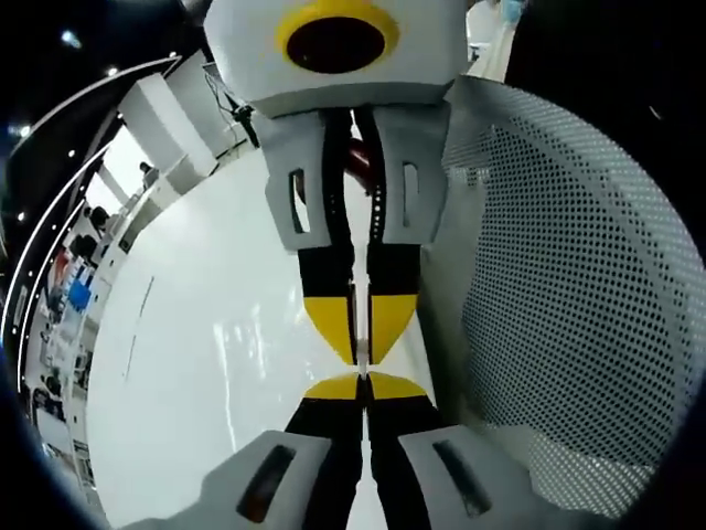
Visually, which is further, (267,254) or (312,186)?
(267,254)

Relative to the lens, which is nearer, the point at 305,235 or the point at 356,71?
the point at 356,71

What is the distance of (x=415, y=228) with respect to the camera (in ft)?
0.32

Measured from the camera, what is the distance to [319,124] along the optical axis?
8.3 cm

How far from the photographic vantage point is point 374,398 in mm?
86

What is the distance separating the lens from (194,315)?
29.1 centimetres

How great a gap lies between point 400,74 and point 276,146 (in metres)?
0.06

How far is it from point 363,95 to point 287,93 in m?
0.03

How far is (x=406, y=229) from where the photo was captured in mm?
97

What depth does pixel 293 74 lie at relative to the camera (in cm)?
5.0

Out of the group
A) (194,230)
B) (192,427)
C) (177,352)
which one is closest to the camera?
(192,427)

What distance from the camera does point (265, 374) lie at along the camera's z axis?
205mm

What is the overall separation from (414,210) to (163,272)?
596 millimetres

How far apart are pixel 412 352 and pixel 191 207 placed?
2.533ft

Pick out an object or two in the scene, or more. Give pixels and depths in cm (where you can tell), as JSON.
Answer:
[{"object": "white table", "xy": [210, 331], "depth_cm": 26.2}, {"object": "white perforated mesh shell", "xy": [574, 276]}]

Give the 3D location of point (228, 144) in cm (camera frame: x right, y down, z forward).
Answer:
(-275.5, -259.0, 388.6)

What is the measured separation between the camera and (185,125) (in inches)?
111.51

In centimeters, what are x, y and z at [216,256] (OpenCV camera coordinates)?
(-25.0, -1.8, 35.7)
